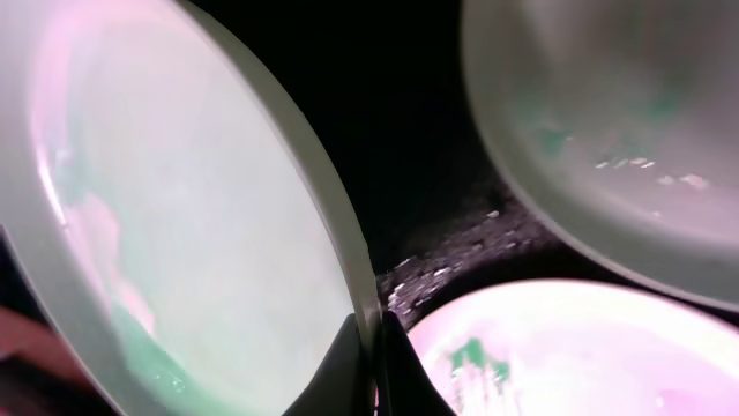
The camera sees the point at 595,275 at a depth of 15.1 centimeters.
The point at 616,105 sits 13.5 centimeters from the camera.
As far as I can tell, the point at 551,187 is 15.0 centimeters from the camera.
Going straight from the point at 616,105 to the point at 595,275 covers 6.7 centimeters.
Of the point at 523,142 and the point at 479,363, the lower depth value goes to the point at 523,142.
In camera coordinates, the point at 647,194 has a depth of 13.7 centimeters.
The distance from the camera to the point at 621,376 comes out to 15.4 centimeters.
